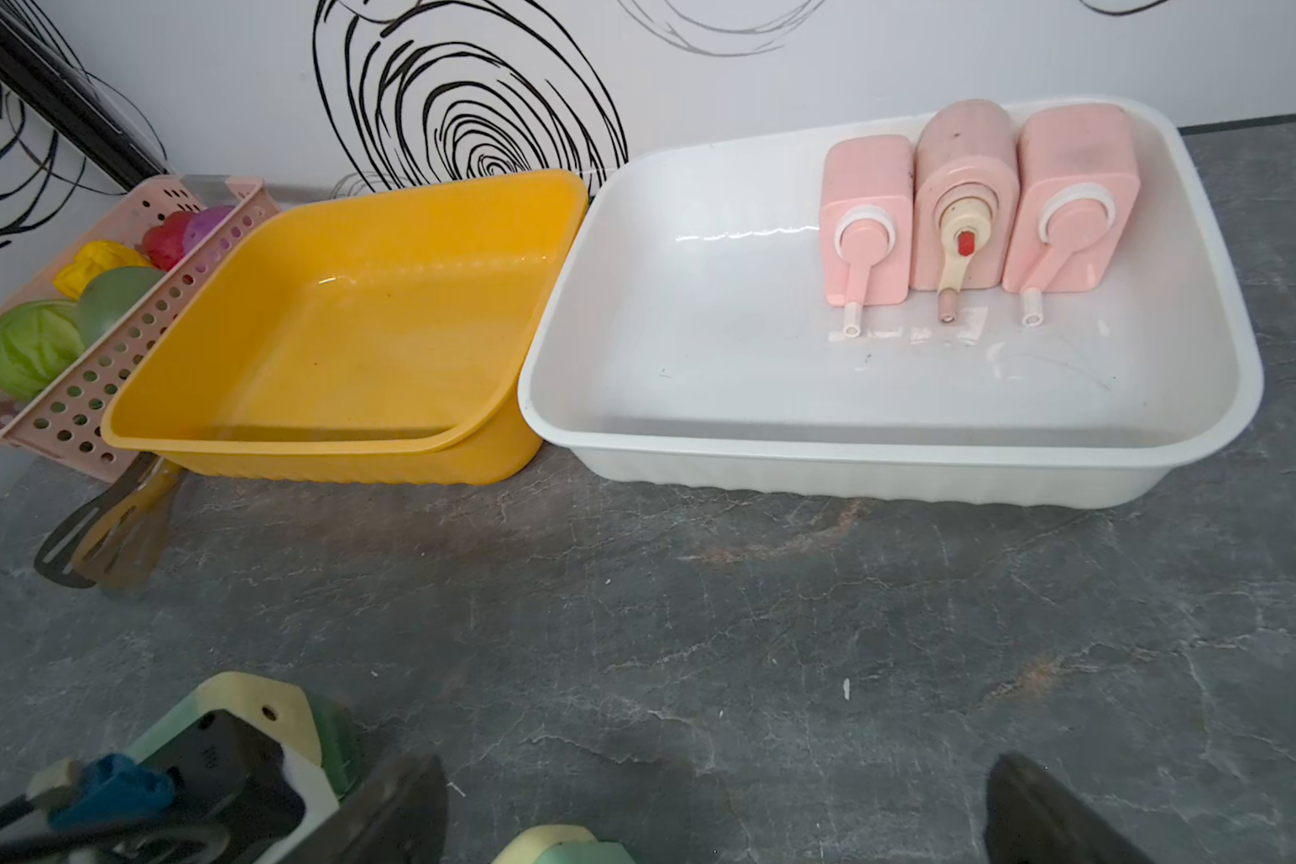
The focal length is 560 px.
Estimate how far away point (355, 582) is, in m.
0.38
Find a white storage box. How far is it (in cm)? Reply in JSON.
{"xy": [692, 374], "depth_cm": 39.0}
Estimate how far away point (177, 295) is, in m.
0.49
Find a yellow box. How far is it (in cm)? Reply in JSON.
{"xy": [340, 361], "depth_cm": 49.7}
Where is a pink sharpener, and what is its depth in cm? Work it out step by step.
Location: (866, 200)
Edges: (819, 235), (908, 236)
Size in the image = √((908 − 819)² + (236 − 235)²) = 89 px
Actual size ≈ 5.1 cm
Distance from the camera = focal length × actual size ÷ size in the image = 560 × 5.1 ÷ 89 = 32.1 cm
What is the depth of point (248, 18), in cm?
51.6
